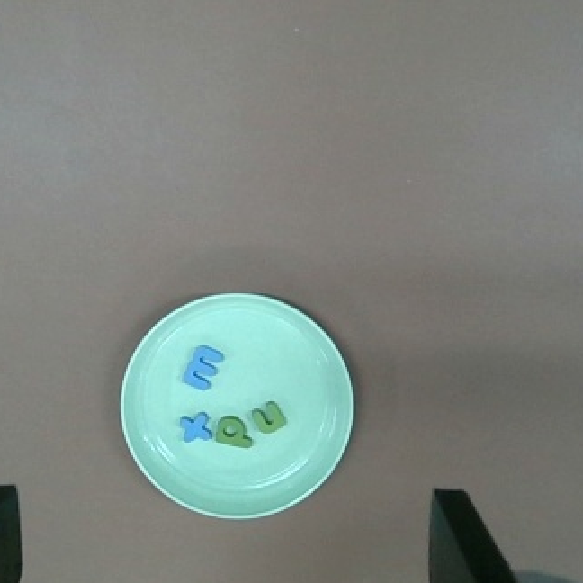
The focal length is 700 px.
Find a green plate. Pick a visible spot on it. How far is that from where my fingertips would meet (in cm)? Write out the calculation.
Where the fingertips would meet: at (224, 528), depth: about 16.4 cm
Green plate: at (236, 409), depth: about 61.9 cm
Forward = object depth - fingertip depth = 61.9 - 16.4 = 45.5 cm
Right of the fingertips: about -1.8 cm
Down from the fingertips: about 6.6 cm
Straight-line distance = sqrt(forward^2 + right^2 + down^2) = sqrt(45.5^2 + (-1.8)^2 + 6.6^2) = 46.0 cm
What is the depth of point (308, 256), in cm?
60.9
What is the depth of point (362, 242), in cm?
60.8
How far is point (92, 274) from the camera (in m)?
0.609
